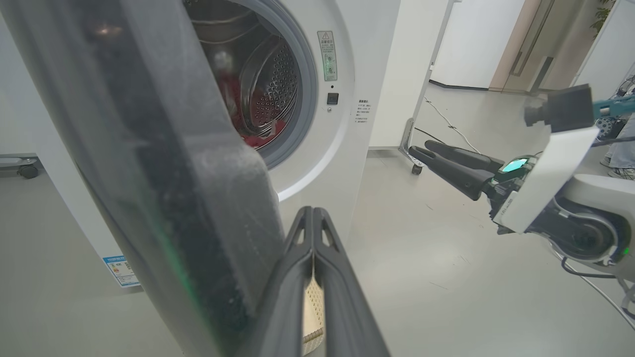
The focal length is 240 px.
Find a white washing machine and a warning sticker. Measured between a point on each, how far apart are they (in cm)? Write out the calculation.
White washing machine: pixel (296, 51), depth ~ 37.3 cm
Warning sticker: pixel (325, 35), depth ~ 37.6 cm
Offset across the image ~ 5.3 cm
Depth offset = 37.6 - 37.3 = 0.3 cm
Distance = sqrt(offset across the image**2 + depth offset**2) = sqrt(5.3**2 + 0.3**2) = 5.3 cm
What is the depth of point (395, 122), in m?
1.177
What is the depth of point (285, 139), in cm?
46.7
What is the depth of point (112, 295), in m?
0.536
